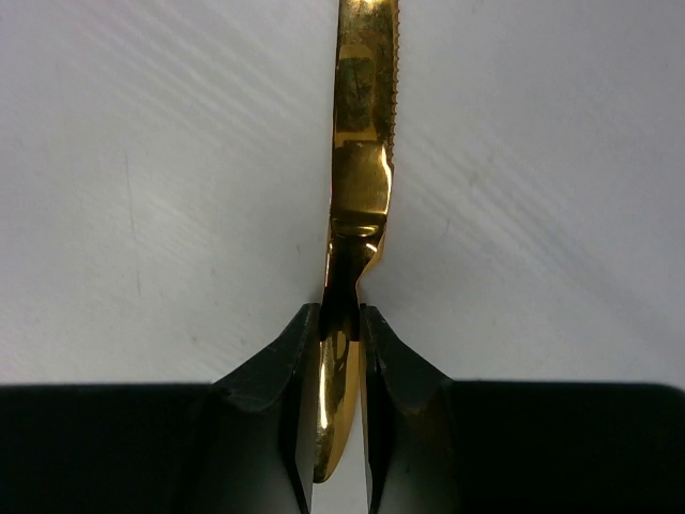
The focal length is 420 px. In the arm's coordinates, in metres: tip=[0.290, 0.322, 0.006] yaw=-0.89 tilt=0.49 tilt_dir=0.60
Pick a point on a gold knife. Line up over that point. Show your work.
Gold knife: at (362, 181)
Going straight down, the gripper lands at: (338, 314)
Error right in the image ~ 0.007 m
Error up in the image ~ 0.048 m
Image right, in the arm's axes = (cos(yaw), sin(yaw)) = (cos(-0.89), sin(-0.89)) = (0.629, -0.777)
Image up, in the arm's axes = (-sin(yaw), cos(yaw)) = (0.777, 0.629)
Move = error right * image right + error up * image up = 0.007 * (0.629, -0.777) + 0.048 * (0.777, 0.629) = (0.042, 0.025) m
Target = tip + move = (0.290, 0.322) + (0.042, 0.025) = (0.332, 0.347) m
Distance to move = sqrt(0.042**2 + 0.025**2) = 0.049 m
Lined up before moving (within 0.02 m)? 0.049 >= 0.02, so no
